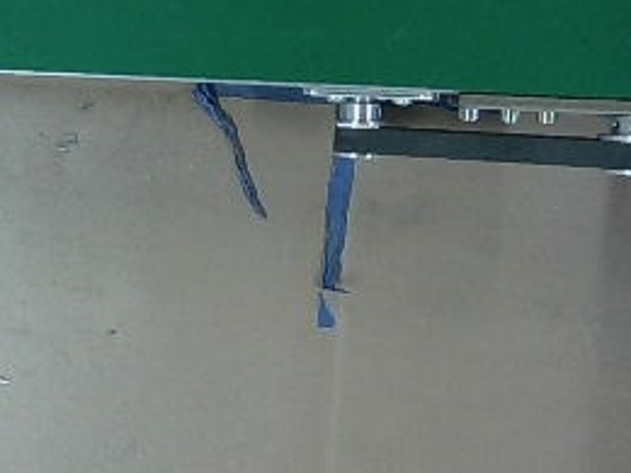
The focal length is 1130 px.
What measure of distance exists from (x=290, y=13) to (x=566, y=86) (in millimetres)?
102

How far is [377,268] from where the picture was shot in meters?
0.49

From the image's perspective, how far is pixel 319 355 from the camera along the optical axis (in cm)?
49.3

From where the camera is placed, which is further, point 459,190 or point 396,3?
point 459,190

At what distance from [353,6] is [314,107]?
0.08 metres

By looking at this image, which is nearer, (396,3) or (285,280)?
(396,3)

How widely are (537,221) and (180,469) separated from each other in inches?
7.41

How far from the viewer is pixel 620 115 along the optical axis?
1.350 ft

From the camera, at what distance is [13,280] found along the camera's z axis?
0.48 m

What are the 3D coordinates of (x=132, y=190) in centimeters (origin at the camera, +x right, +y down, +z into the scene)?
(-7.8, -2.0, 47.8)

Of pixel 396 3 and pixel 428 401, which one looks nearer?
pixel 396 3

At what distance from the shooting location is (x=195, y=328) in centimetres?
48.8

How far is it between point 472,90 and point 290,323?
14.0cm

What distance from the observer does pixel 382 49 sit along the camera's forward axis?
0.40m

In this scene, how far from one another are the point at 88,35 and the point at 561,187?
8.38 inches

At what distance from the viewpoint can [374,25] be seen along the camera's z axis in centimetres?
40.2

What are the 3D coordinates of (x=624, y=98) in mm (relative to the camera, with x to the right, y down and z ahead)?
(111, -50, 409)

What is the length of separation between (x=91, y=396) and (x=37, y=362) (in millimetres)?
27

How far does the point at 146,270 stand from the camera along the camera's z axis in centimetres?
48.3

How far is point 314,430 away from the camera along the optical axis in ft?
1.63

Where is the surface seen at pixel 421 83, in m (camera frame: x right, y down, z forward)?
(0.038, -0.055, 0.405)
